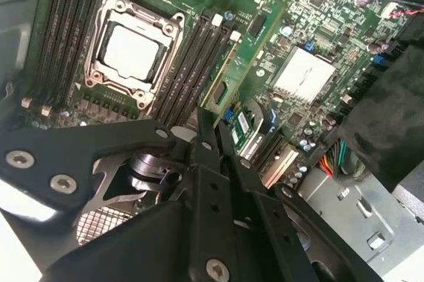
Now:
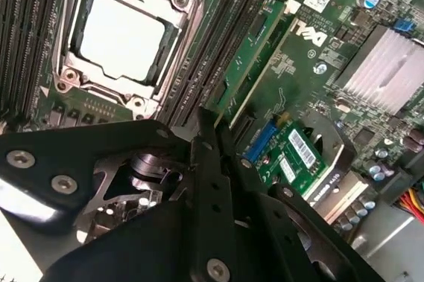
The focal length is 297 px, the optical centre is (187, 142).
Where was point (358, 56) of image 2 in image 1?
[283, 65]
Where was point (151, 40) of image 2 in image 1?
[149, 54]
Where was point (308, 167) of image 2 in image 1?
[245, 133]
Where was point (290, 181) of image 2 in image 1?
[235, 143]
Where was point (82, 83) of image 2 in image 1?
[103, 81]
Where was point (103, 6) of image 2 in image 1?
[120, 32]
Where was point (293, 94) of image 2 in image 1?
[244, 90]
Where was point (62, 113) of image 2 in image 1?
[89, 101]
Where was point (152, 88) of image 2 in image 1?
[150, 85]
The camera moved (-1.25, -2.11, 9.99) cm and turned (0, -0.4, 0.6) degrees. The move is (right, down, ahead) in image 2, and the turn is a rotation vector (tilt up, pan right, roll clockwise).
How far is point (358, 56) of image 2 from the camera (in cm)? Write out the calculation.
Match in image 1: (283, 65)
Lens distortion: small
With the camera's turn undone = (283, 65) rotated by (0, 0.4, -0.6) degrees = (284, 64)
Shift in x = 284 - 358 = -74 px
Pixels from centre = 284 - 187 = 97 px
Depth = (focal length * move right - pixels from centre * move ahead) / shift = (297 * (-1.25) - 97 * 9.99) / (-74) = (-371.25 - 969.03) / (-74) = -1340.28 / (-74) = 18.1 cm
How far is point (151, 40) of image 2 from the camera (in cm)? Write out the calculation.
Match in image 1: (149, 54)
Lens distortion: small
With the camera's turn undone = (149, 54) rotated by (0, 0.4, -0.6) degrees = (150, 54)
Shift in y = 54 - 40 = 14 px
Pixels from centre = 54 - 142 = -88 px
Depth = (focal length * move down - pixels from centre * move ahead) / shift = (297 * (-2.11) - (-88) * 9.99) / 14 = (-626.67 - (-879.12)) / 14 = 252.45 / 14 = 18.0 cm
